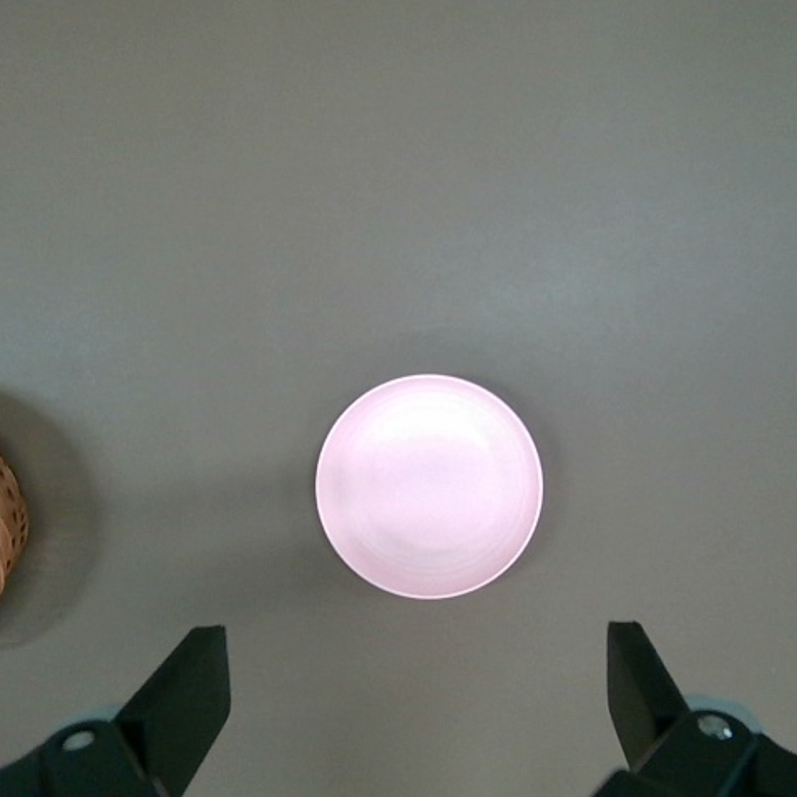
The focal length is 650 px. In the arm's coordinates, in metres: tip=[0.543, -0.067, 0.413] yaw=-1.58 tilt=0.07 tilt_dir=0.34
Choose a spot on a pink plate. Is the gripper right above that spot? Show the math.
Pink plate: pixel (429, 469)
Going straight down, the gripper lands at: (456, 445)
Error right in the image ~ -0.024 m
Error up in the image ~ -0.021 m
Image right, in the arm's axes = (cos(yaw), sin(yaw)) = (cos(-1.58), sin(-1.58)) = (-0.009, -1.000)
Image up, in the arm's axes = (-sin(yaw), cos(yaw)) = (1.000, -0.009)
Move = error right * image right + error up * image up = -0.024 * (-0.009, -1.000) + (-0.021) * (1.000, -0.009) = (-0.021, 0.024) m
Goal = tip + move = (0.543, -0.067) + (-0.021, 0.024) = (0.522, -0.043) m
Distance to move = sqrt((-0.021)**2 + 0.024**2) = 0.032 m
Lined up (within 0.02 m)? 0.032 >= 0.02, so no
